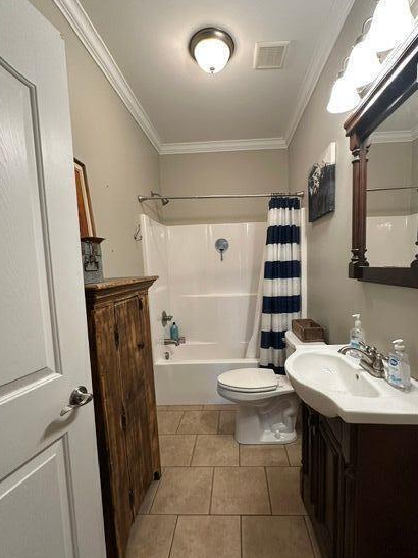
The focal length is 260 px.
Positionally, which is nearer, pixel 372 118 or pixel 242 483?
pixel 372 118

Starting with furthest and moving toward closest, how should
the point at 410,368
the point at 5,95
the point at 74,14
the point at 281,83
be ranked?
the point at 281,83
the point at 74,14
the point at 410,368
the point at 5,95

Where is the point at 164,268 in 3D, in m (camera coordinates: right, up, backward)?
(-0.49, 0.10, -3.01)

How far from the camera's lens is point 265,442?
1870 millimetres

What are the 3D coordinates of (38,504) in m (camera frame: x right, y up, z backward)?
(-0.46, -0.61, -0.71)

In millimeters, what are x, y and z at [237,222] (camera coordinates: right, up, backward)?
(334, 635, -3067)

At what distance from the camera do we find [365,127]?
1.16m

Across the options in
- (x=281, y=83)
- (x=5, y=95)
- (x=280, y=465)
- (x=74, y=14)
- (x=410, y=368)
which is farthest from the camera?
(x=281, y=83)

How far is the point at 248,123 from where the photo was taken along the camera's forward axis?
2.56 metres

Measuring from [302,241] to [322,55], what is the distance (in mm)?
1223

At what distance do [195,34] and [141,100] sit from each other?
754 mm

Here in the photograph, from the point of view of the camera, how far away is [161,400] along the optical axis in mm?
2523

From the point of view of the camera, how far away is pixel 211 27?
5.08ft

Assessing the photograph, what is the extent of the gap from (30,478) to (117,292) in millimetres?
681

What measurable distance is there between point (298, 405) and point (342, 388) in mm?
980

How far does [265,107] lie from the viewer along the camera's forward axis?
230 cm

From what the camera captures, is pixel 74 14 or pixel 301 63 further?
pixel 301 63

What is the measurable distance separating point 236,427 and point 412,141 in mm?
2009

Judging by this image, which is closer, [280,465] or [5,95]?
[5,95]

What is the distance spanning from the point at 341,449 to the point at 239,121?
8.65 ft

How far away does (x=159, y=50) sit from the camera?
169 cm

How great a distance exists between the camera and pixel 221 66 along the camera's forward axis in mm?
1654

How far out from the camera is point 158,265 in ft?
9.17
